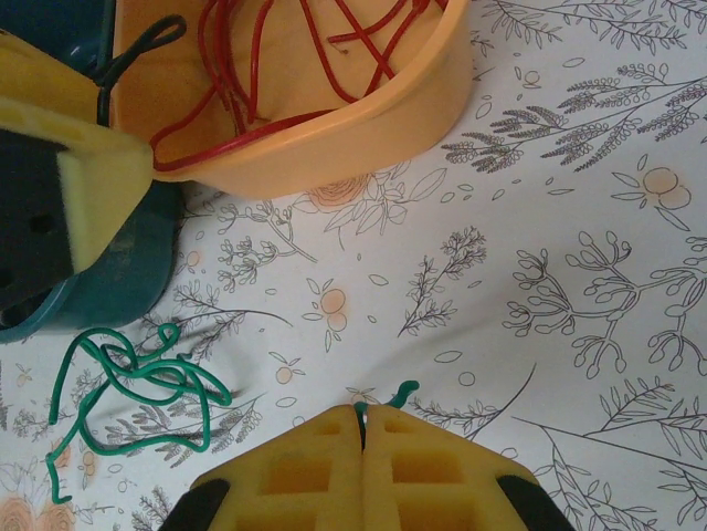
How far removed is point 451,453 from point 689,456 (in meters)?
0.118

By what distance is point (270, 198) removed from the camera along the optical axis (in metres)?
0.217

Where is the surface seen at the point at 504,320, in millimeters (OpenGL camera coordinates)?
(58, -22, -169)

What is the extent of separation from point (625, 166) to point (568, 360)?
7.6 cm

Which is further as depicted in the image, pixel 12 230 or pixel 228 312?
pixel 228 312

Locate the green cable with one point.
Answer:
(144, 382)

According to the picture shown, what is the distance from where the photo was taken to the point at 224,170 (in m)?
0.165

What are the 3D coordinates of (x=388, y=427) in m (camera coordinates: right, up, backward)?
(0.006, -0.031, -0.081)

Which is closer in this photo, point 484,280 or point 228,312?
point 484,280

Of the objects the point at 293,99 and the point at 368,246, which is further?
the point at 293,99

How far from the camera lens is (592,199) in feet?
0.540

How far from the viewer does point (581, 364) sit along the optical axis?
155 millimetres

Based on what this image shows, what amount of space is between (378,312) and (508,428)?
69mm

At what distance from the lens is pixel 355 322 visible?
0.195m

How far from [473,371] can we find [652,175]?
99 mm

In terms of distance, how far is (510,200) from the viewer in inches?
6.99

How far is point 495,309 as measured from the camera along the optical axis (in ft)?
0.562

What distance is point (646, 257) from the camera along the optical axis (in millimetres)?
154
